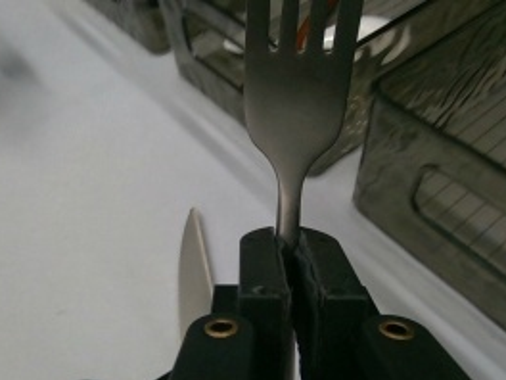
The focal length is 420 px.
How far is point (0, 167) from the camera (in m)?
0.28
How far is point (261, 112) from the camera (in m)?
0.09
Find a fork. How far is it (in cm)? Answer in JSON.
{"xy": [298, 79], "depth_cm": 8.9}
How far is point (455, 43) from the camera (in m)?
0.19
